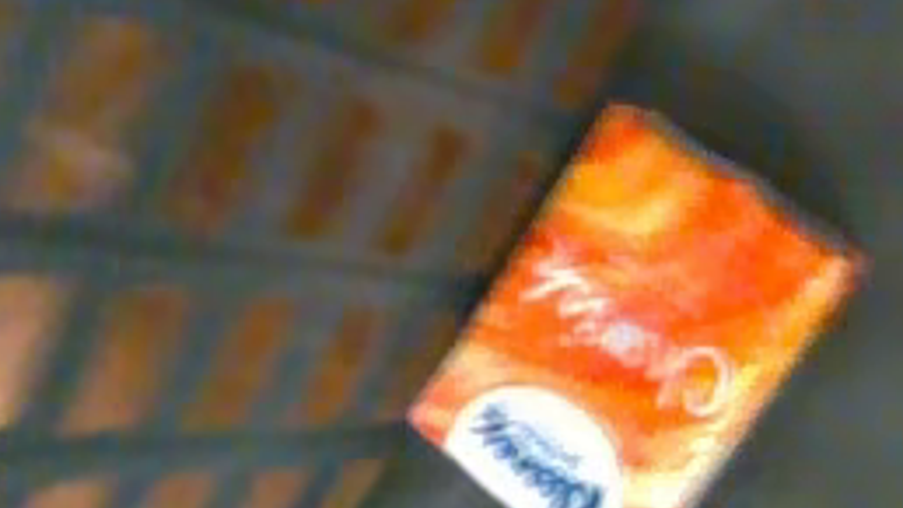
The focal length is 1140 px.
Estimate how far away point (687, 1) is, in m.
0.22
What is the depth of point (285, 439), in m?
0.21
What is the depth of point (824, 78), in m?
0.22
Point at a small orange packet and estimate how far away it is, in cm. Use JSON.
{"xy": [673, 289], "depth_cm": 20.5}
